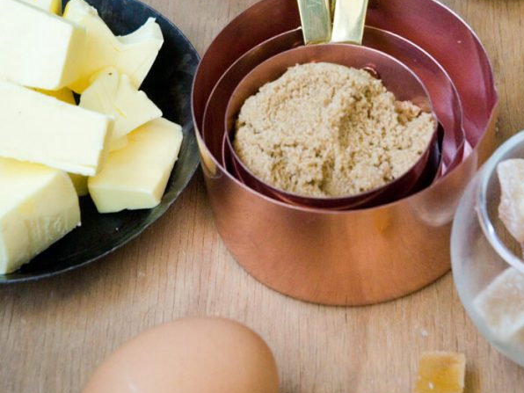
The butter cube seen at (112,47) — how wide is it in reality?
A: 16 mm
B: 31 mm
B
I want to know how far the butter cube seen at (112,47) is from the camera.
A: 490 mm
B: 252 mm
A
